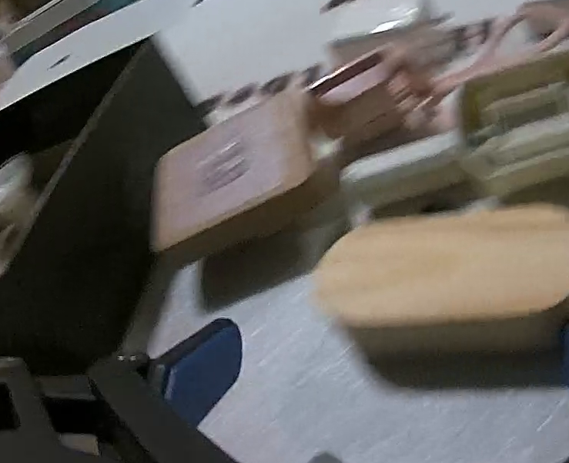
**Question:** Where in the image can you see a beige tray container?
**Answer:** x=537, y=120

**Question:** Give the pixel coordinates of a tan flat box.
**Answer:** x=240, y=174

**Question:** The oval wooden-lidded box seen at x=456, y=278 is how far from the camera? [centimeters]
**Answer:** 15.6

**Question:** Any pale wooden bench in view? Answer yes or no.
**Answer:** no

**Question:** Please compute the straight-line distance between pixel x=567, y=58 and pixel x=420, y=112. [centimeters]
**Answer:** 6.5

